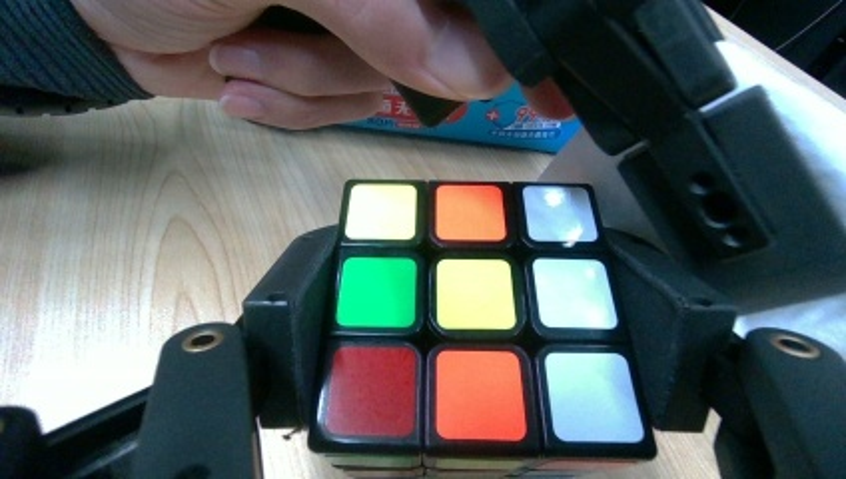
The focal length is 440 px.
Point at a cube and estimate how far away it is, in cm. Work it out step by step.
Pixel: (477, 308)
Edges: (326, 328), (625, 328)
Size in the image = 625 - 326 = 299 px
Real size: about 4.9 cm
Distance from the camera = focal length * real size / size in the image = 440 * 4.9 / 299 = 7.2 cm
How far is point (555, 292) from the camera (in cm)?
7.4
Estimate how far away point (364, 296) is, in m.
0.074
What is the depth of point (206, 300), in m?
0.164
